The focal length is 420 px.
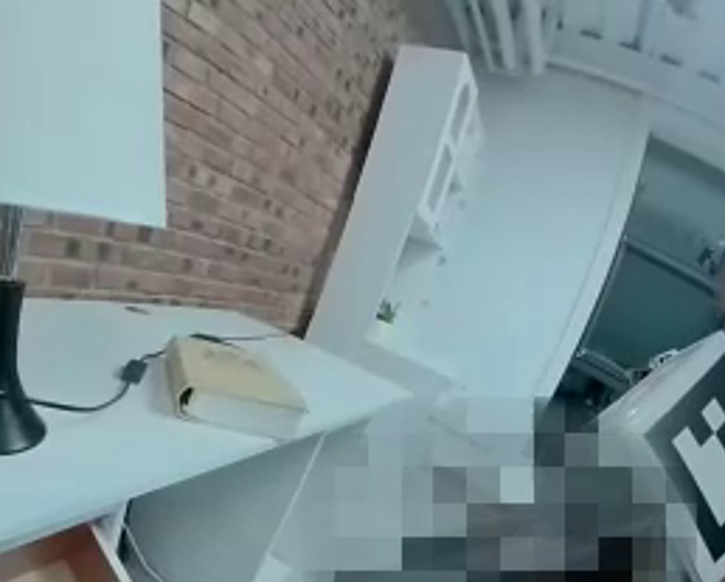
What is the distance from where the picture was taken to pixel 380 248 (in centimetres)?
178.0

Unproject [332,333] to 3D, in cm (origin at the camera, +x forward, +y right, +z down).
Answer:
(179.9, -11.5, 16.8)

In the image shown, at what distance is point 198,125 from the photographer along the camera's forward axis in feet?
3.383

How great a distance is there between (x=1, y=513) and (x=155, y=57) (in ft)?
1.073

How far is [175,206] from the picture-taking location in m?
1.030

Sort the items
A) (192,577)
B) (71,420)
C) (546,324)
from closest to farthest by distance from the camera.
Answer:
(71,420) → (192,577) → (546,324)

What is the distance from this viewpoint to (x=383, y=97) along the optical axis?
6.384ft

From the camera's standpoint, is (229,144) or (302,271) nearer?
(229,144)

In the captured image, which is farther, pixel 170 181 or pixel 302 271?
pixel 302 271

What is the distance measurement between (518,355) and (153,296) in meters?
2.186

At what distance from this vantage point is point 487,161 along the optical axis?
283.5 cm

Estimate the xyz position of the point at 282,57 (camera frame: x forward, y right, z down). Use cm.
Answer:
(126.1, -18.1, -68.1)

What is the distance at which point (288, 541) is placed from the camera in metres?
1.113

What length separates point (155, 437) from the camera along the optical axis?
0.370m

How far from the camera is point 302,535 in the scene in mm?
1111

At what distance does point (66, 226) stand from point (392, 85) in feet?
4.724

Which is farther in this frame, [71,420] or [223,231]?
[223,231]

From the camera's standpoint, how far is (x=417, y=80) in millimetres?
1796

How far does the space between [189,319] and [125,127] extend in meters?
0.826

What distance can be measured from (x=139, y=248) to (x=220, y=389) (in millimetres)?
645

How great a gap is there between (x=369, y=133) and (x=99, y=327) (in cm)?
151.6

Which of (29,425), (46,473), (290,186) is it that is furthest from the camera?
(290,186)

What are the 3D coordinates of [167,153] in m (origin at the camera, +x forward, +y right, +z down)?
(0.963, -0.422, -0.346)
